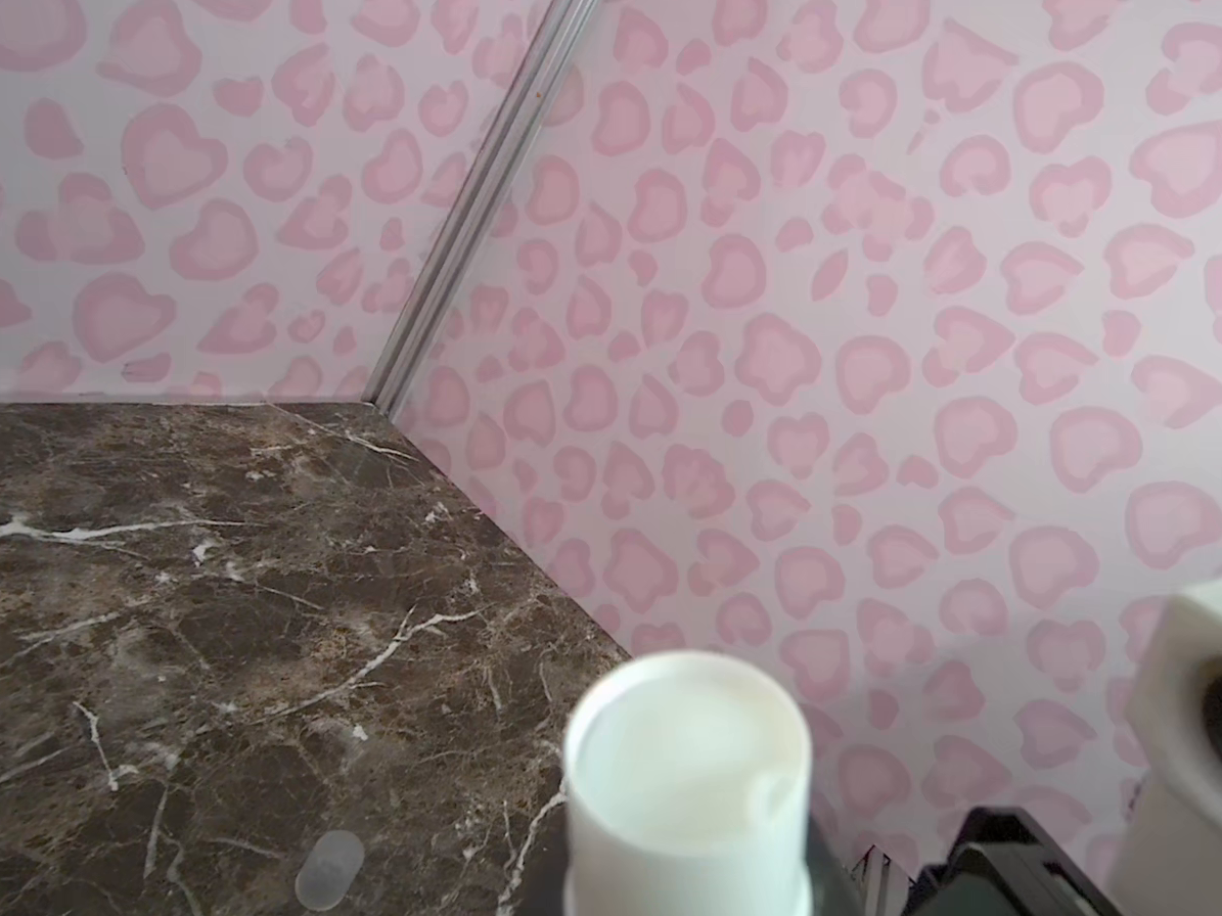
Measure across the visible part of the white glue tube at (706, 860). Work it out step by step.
Real span ≈ 2.2 cm
Edges: (570, 860), (804, 860)
Apparent span = 804 - 570 = 234 px
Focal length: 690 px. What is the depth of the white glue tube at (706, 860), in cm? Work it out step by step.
Distance from the camera = focal length × real span / apparent span = 690 × 2.2 / 234 = 6.5 cm
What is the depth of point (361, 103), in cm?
62.0
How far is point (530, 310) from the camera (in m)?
0.792
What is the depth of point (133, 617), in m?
0.415
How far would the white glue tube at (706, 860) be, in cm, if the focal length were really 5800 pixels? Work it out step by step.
Distance from the camera = focal length × real span / apparent span = 5800 × 2.2 / 234 = 54.5 cm
